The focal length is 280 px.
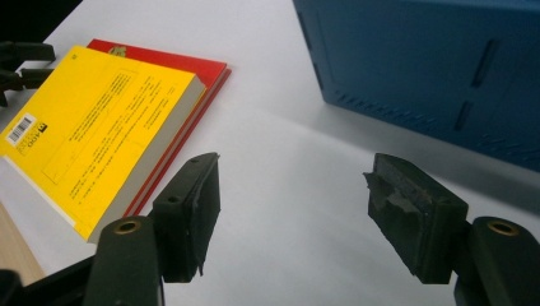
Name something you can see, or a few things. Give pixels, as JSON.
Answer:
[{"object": "thinner red book", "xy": [175, 66]}]

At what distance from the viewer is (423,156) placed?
162mm

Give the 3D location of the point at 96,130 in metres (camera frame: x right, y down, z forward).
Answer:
(-0.152, -0.020, 0.241)

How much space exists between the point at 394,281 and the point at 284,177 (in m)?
0.09

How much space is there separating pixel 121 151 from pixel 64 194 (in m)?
0.06

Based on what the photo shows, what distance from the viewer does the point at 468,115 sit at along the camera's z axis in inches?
5.17

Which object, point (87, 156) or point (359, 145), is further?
point (87, 156)

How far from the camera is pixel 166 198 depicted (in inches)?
2.75

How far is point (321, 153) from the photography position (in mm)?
186

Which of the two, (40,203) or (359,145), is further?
(40,203)

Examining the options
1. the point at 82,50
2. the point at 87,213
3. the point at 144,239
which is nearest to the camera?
the point at 144,239

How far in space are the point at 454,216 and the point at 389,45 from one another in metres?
0.09

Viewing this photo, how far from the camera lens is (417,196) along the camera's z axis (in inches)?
2.94

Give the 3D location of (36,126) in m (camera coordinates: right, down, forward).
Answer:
(-0.239, -0.027, 0.282)

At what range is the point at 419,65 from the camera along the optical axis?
123mm

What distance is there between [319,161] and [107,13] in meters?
0.42

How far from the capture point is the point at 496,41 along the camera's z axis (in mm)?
95

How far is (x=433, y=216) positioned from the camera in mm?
67
